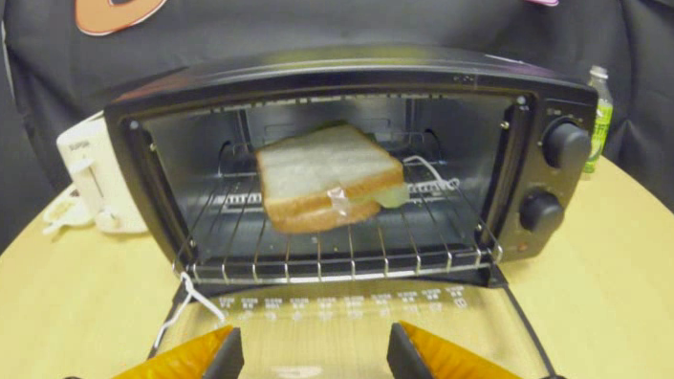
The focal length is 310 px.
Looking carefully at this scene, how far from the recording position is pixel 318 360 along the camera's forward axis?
0.196 meters

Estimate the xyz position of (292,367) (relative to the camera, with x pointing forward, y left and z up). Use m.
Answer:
(0.189, 0.031, -0.146)

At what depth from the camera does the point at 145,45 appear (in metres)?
0.499

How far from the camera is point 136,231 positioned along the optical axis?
333 mm

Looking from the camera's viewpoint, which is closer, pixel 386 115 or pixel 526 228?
pixel 526 228

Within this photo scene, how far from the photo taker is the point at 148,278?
27.6 centimetres

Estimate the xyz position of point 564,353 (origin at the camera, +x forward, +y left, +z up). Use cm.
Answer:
(17.0, -19.4, -14.6)

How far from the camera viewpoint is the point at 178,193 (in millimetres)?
221

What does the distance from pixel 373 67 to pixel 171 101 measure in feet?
0.372

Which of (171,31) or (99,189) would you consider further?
(171,31)

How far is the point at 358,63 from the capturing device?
0.513 ft

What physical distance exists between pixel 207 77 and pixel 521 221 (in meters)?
0.247

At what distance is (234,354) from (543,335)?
9.48 inches

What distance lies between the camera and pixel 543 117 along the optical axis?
0.539 ft

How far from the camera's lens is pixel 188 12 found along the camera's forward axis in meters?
0.484

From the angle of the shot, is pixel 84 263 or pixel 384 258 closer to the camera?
pixel 384 258

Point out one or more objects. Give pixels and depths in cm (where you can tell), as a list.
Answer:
- black cloth wall (367, 18): 52.4 cm
- glass door (358, 339)
- wooden table (616, 291)

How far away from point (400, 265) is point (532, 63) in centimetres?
68.1
